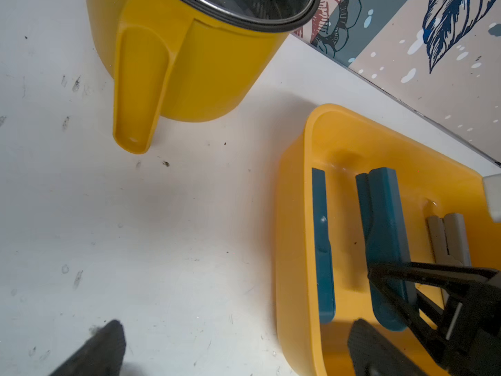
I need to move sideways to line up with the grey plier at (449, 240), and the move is 0.311 metres to the right.
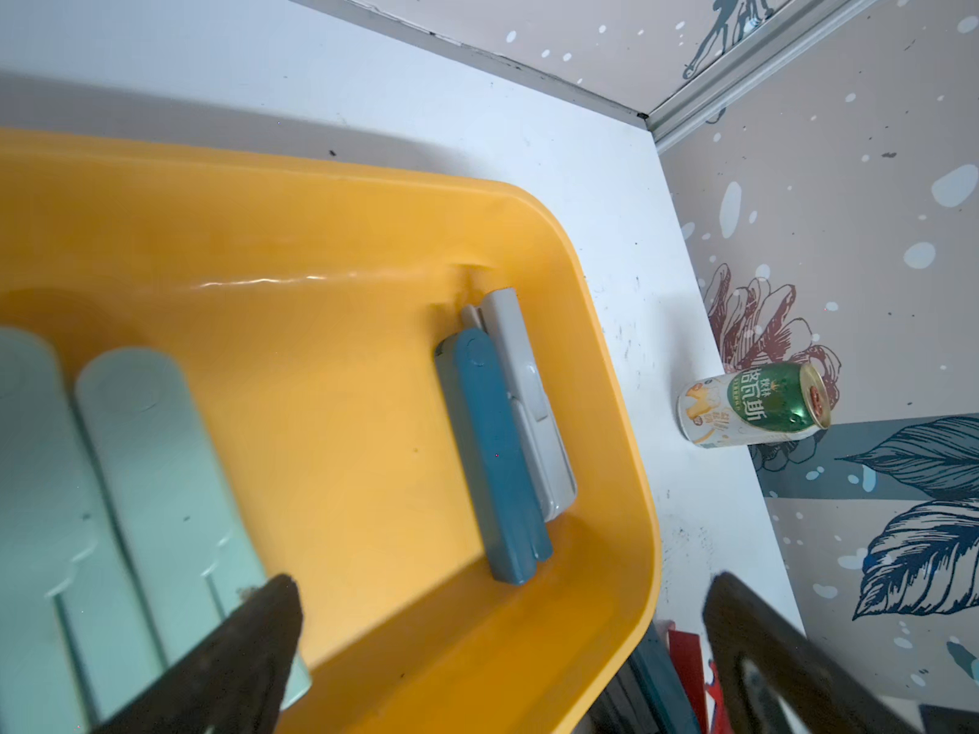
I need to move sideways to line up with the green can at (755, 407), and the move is 0.223 metres to the right.
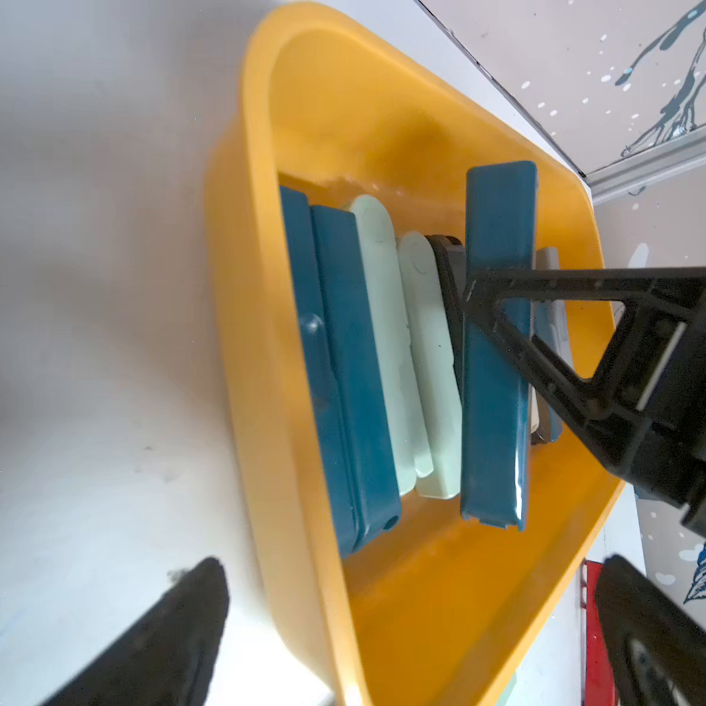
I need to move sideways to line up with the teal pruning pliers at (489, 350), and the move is 0.032 metres to the right.
